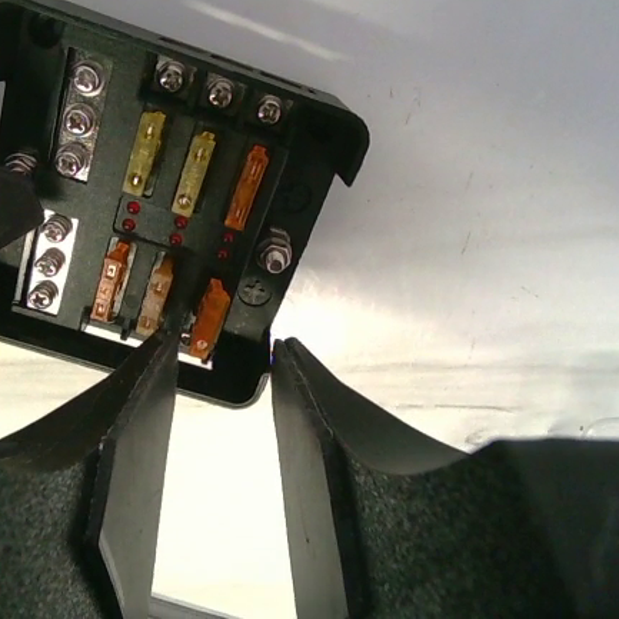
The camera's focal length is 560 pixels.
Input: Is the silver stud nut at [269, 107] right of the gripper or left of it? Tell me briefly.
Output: From the hand's current position, the silver stud nut at [269, 107] is to the right.
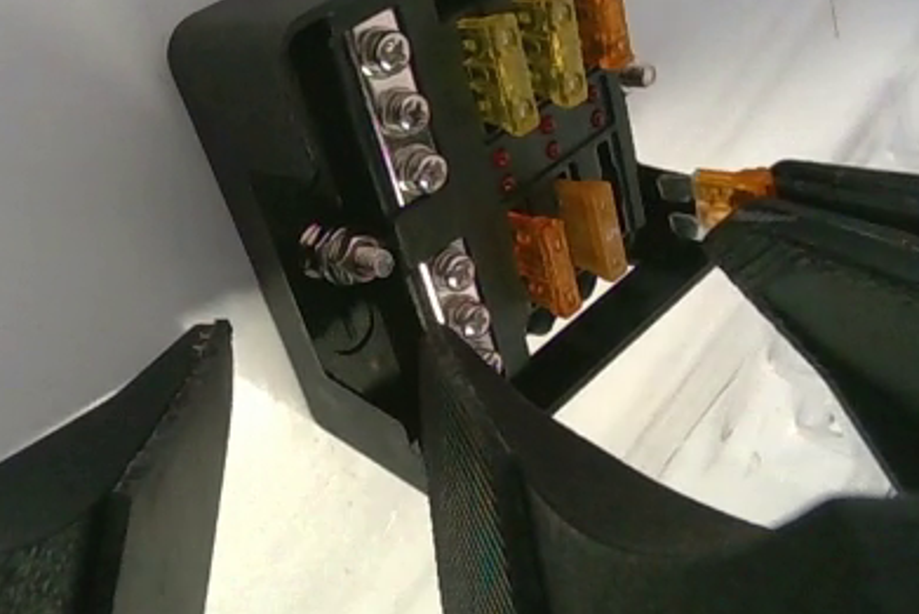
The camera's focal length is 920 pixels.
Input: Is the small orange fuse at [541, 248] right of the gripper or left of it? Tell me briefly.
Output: From the hand's current position, the small orange fuse at [541, 248] is to the right.
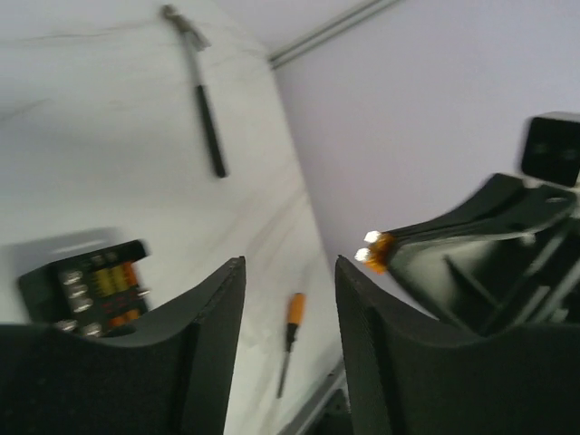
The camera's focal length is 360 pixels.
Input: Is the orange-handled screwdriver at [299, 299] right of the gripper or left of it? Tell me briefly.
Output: From the hand's current position, the orange-handled screwdriver at [299, 299] is to the right.
